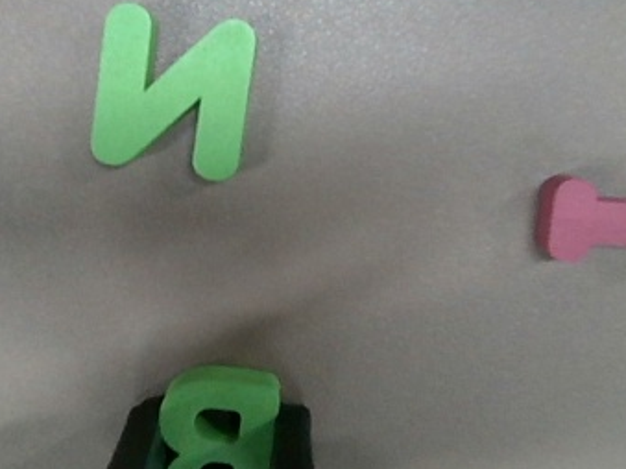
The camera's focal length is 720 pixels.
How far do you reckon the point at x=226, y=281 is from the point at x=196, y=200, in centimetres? 1.9
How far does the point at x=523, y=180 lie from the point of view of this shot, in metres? 0.152
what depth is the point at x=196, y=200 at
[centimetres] 14.8
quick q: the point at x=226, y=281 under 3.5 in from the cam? No
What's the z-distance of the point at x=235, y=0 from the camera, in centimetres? 14.0
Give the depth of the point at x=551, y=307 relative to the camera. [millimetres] 159
